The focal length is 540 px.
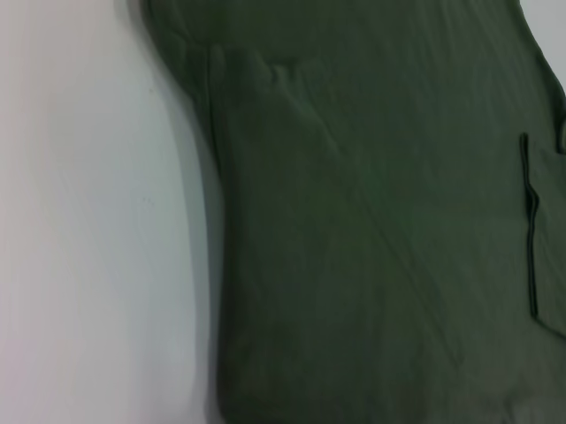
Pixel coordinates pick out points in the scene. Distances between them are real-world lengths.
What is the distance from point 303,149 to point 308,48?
0.068 metres

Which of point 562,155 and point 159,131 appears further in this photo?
point 562,155

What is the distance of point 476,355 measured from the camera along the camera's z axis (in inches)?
12.45

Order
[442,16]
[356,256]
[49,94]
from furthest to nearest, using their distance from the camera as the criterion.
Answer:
[442,16], [356,256], [49,94]

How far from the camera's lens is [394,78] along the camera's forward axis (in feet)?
1.158

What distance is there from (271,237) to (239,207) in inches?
0.76

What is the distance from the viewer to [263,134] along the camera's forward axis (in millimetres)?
237

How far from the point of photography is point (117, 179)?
19.1cm

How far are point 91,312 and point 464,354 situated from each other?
220mm

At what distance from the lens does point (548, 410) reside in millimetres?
360

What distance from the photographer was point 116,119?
0.653 feet

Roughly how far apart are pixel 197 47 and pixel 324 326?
13.2cm

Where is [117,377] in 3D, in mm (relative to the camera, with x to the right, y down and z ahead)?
(-50, 51, 170)

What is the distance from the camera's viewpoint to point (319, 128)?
0.273 metres

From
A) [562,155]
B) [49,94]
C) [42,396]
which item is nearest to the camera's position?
[42,396]

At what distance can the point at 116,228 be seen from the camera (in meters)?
0.185

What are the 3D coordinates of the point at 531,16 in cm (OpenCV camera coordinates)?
(29.7, -23.4, 63.7)

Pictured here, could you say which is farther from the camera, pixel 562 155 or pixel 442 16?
pixel 562 155

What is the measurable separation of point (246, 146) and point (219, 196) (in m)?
0.025

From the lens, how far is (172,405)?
18.0 centimetres

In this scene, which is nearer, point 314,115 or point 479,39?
point 314,115

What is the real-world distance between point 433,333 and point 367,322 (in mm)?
57

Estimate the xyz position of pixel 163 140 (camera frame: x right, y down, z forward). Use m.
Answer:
(-0.045, -0.030, 0.211)
